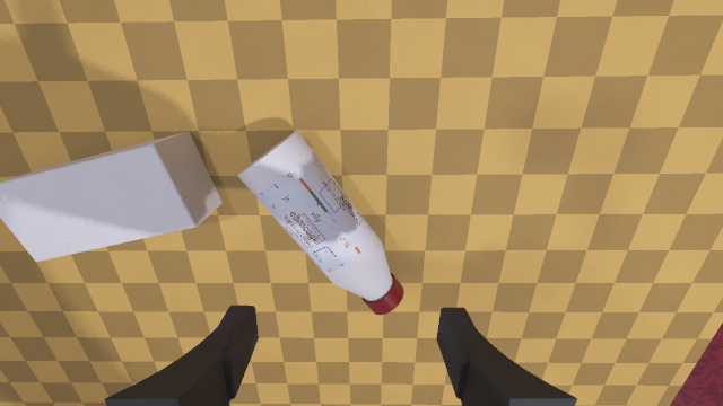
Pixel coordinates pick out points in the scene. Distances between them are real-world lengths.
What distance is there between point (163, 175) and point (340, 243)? 4in
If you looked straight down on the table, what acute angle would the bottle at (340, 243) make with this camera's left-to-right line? 56 deg
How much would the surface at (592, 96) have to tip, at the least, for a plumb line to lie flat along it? 90 deg
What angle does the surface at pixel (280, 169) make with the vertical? 69 deg
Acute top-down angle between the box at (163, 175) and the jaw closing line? 15 deg
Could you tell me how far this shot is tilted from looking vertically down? 24 deg
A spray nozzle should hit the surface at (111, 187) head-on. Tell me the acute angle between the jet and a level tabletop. 90 deg
